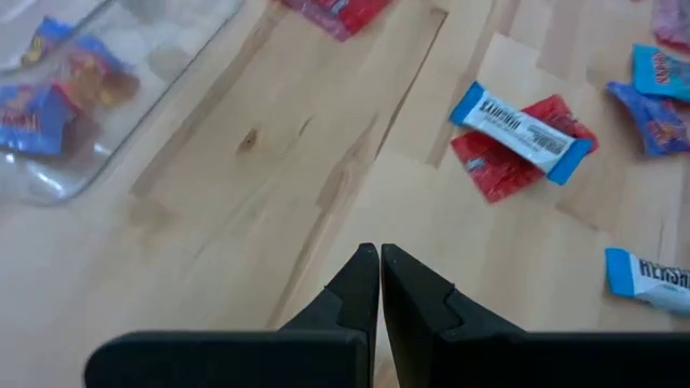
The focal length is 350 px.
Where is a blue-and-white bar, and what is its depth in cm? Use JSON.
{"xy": [520, 128], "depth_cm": 24.6}
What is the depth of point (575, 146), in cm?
23.5
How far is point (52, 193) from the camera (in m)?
0.21
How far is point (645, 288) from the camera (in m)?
0.22
